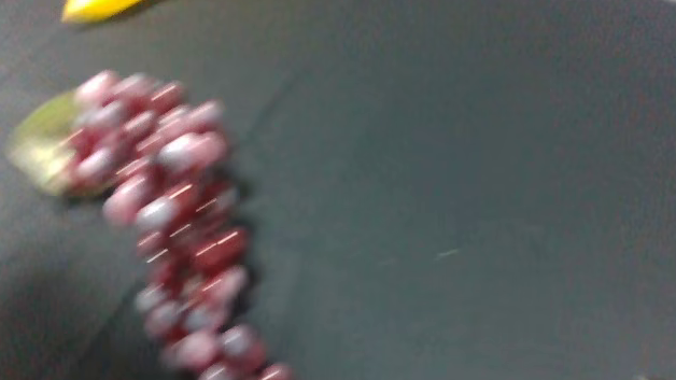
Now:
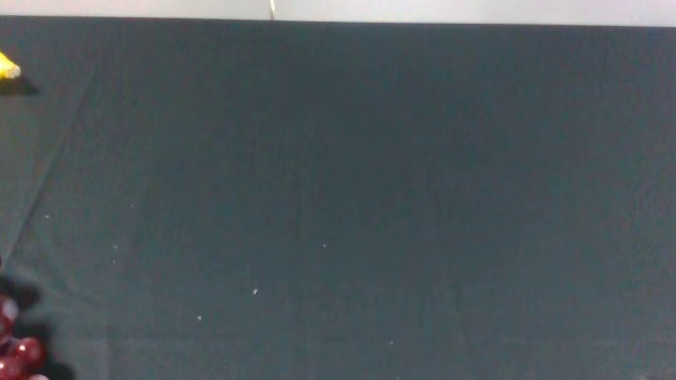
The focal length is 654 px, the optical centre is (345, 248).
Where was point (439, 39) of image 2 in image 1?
out of view
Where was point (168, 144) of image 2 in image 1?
[406, 80]
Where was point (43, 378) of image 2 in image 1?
[239, 271]
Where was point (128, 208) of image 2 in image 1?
[352, 134]
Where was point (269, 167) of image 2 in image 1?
[499, 131]
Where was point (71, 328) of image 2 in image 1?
[272, 232]
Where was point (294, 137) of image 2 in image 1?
[535, 106]
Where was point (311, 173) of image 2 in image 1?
[542, 150]
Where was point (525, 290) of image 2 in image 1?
out of view
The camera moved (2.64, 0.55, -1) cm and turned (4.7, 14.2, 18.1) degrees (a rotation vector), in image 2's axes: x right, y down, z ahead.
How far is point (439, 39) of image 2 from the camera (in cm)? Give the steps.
Same point in image 1: out of view, so can't triangulate
Depth by eye ≈ 64.4 cm
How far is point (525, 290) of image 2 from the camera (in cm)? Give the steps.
Same point in image 1: out of view, so can't triangulate
Depth by eye ≈ 44.7 cm
